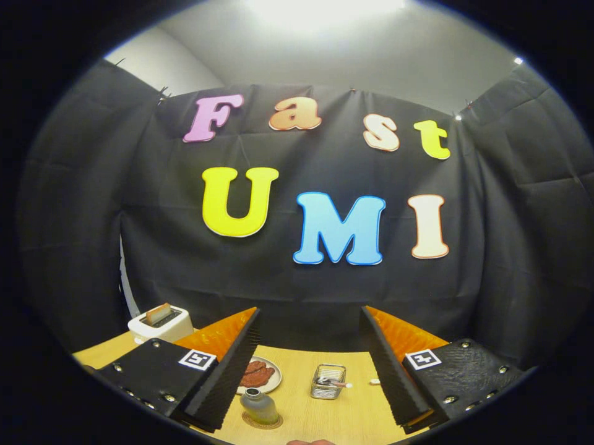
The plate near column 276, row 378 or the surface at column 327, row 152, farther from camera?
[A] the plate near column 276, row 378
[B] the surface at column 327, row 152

B

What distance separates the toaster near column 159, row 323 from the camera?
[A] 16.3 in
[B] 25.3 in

A

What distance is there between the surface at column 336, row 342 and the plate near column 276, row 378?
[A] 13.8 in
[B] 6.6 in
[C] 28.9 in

A

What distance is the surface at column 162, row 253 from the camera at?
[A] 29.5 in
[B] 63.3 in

A

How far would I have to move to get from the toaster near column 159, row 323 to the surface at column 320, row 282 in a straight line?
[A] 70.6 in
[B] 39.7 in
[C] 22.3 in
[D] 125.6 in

C

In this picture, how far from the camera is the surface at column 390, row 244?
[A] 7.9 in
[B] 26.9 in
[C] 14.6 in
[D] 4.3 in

B

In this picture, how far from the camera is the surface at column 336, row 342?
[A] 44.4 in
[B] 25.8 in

B

